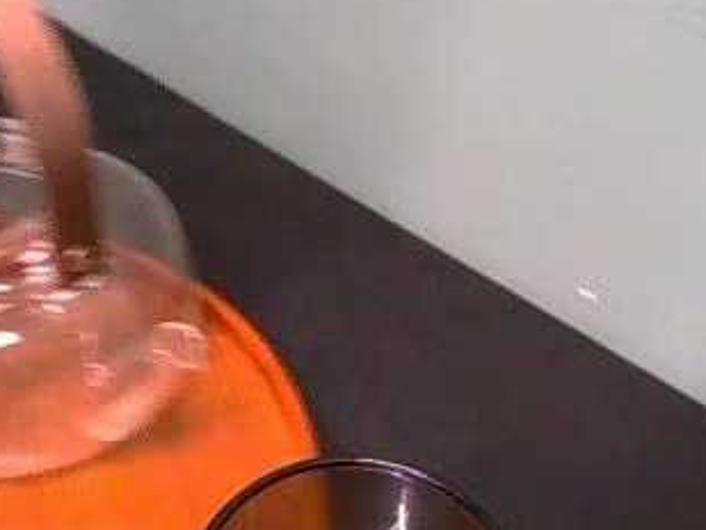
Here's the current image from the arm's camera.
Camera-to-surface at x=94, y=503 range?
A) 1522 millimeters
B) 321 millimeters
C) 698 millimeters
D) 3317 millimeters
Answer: B)
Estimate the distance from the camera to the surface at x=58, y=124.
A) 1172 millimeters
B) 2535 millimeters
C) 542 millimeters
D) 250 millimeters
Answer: D)
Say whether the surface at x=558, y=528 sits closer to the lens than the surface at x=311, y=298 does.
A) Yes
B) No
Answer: A)
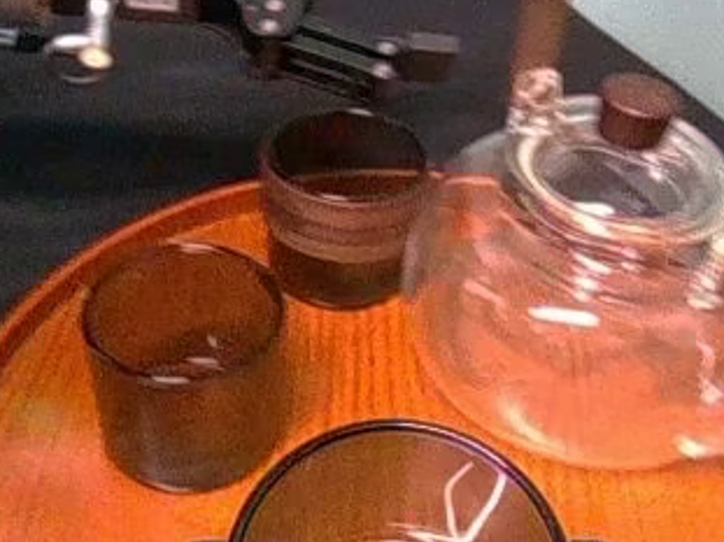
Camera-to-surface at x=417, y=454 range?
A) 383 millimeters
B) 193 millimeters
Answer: B)
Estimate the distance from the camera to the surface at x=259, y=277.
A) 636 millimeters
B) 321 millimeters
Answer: B)
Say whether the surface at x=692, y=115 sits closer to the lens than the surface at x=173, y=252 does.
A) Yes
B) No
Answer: B)
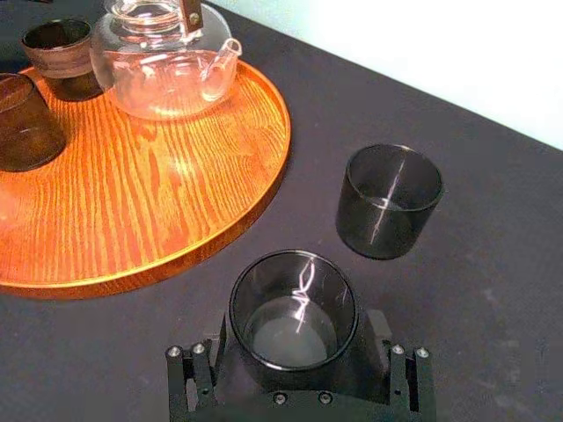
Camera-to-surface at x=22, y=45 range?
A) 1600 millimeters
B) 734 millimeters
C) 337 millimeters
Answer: C)
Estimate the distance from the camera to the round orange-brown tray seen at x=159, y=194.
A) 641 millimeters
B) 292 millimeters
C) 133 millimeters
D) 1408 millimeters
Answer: B)
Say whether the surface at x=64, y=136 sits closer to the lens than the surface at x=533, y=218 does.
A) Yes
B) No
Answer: B)
